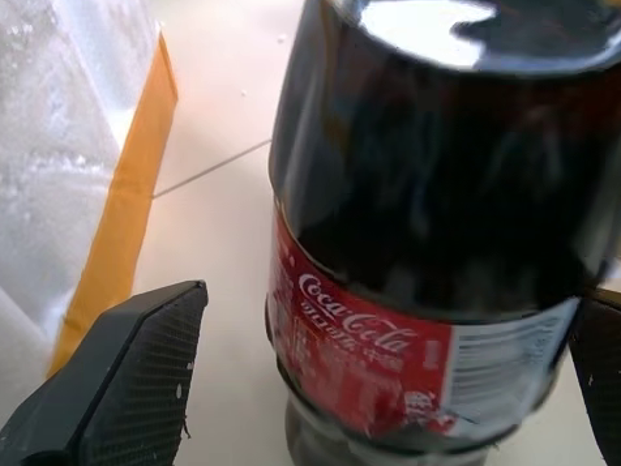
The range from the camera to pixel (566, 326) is 7.8 centimeters.
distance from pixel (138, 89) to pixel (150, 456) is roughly 15.6 centimeters
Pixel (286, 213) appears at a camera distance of 7.4 centimeters.
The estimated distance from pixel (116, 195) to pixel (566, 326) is 14.2 centimeters.
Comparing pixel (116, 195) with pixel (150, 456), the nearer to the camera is pixel (150, 456).
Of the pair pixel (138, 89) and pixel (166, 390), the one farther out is pixel (138, 89).
